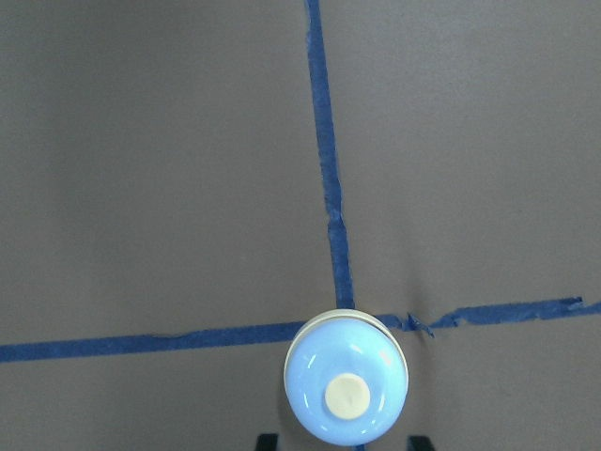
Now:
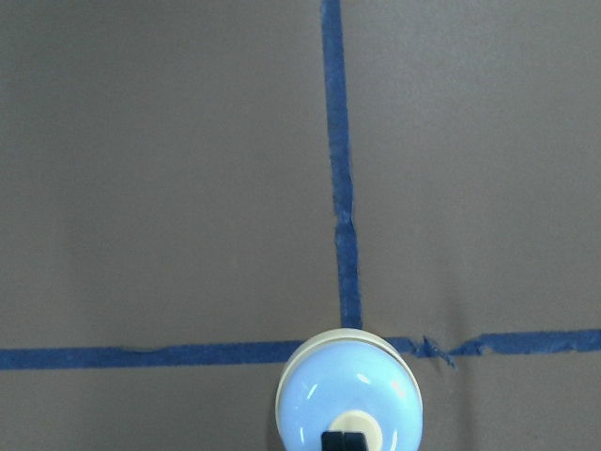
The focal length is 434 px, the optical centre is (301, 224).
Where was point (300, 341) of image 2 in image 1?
[303, 322]
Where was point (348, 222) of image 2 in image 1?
[339, 219]
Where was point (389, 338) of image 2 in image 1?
[378, 316]
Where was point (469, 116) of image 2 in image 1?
[437, 123]
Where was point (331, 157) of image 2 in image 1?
[322, 164]
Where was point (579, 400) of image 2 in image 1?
[545, 362]
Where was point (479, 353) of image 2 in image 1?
[456, 325]
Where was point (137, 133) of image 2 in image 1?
[157, 153]
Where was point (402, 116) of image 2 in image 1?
[380, 126]
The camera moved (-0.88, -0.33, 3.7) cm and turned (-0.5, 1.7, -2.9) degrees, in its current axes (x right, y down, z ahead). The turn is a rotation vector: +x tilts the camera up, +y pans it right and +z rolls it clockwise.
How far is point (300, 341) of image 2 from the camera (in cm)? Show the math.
Match in image 1: (303, 322)
Lens distortion: small
Without the rotation = (303, 322) rotated by (0.5, -1.7, 2.9) degrees = (285, 318)
Disparity in y = 318 − 341 = -23 px
Pixels from centre = 318 − 224 = 94 px
Depth = (focal length × move down − pixels from centre × move ahead) ÷ disparity = (434 × (-0.33) − 94 × 3.7) ÷ (-23) = (-143.22 − 347.8) ÷ (-23) = -491.02 ÷ (-23) = 21.3 cm
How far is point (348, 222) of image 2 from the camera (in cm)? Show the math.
Match in image 1: (339, 219)
Lens distortion: small
Without the rotation = (339, 219) rotated by (0.5, -1.7, 2.9) degrees = (326, 217)
Disparity in x = 326 − 348 = -22 px
Pixels from centre = 326 − 301 = 25 px
Depth = (focal length × move right − pixels from centre × move ahead) ÷ disparity = (434 × (-0.88) − 25 × 3.7) ÷ (-22) = (-381.92 − 92.5) ÷ (-22) = -474.42 ÷ (-22) = 21.6 cm
